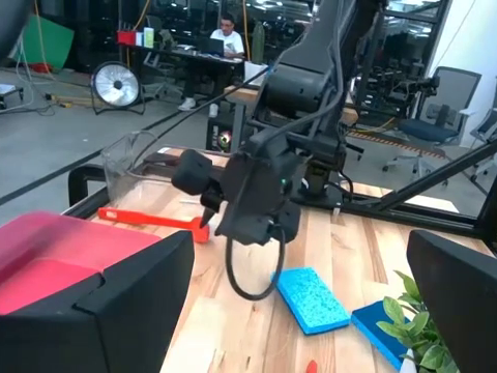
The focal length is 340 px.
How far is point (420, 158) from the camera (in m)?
3.47
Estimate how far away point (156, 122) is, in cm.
380.6
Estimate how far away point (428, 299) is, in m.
0.10
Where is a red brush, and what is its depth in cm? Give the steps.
Location: (146, 219)
Edge pixels: (106, 220), (208, 230)
Span in the image = sqrt((208 - 106)^2 + (230 - 220)^2) = 102 px
Actual span: about 17.0 cm
Depth = focal length * actual span / span in the image = 340 * 17.0 / 102 = 56.7 cm
